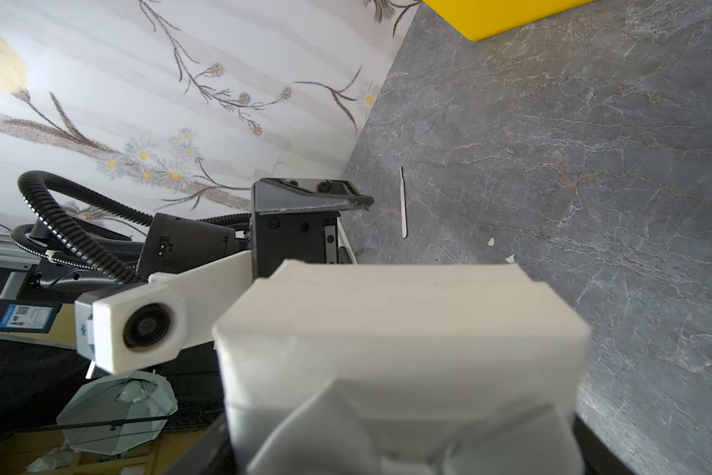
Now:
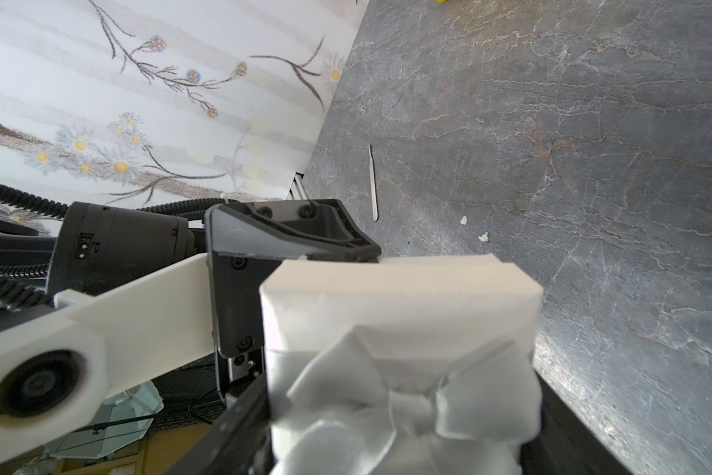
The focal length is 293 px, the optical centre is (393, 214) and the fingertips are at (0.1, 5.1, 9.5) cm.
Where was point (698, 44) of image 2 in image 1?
out of view
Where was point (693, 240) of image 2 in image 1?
[710, 271]
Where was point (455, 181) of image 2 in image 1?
[484, 205]
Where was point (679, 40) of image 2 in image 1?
[698, 91]
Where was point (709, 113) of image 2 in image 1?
out of view
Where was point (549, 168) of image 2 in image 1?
[575, 198]
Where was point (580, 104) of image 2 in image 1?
[605, 142]
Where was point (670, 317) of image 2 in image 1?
[689, 342]
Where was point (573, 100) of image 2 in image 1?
[598, 137]
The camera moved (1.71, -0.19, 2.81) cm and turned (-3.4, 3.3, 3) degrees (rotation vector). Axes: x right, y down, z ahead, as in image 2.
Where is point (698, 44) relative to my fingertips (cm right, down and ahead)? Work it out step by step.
Match in image 1: out of view, so can't triangulate
Depth ≈ 17.9 cm
Right of the camera ≈ 18.7 cm
Down from the camera ≈ -9.7 cm
From the fingertips = (right, down, depth) - fingertips = (18.7, -9.7, 17.9) - (0.1, 5.1, 9.5) = (18.6, -14.8, 8.4) cm
Is that point where the fingertips would close? no
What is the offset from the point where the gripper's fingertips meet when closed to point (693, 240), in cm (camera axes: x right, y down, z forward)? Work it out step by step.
Match in image 1: (710, 271)
Lens distortion: small
Without the rotation = (710, 271) rotated by (3.4, -3.3, -3) degrees = (675, 235)
Shift in x = 675 - 693 = -18 px
Pixels from centre = 675 - 393 = 282 px
Depth = (focal length × move right - pixels from centre × move ahead) / shift = (293 × 1.71 - 282 × 2.81) / (-18) = (501.03 - 792.42) / (-18) = -291.39 / (-18) = 16.2 cm
Right of the camera = (x - centre x) × depth / focal length = (693 - 393) × 16.2 / 293 = 16.6 cm
Down from the camera = (y - centre y) × depth / focal length = (240 - 214) × 16.2 / 293 = 1.4 cm
From the fingertips = (right, down, depth) - fingertips = (16.6, 1.4, 16.2) - (0.1, 5.1, 9.5) = (16.5, -3.7, 6.7) cm
Is that point where the fingertips would close? no
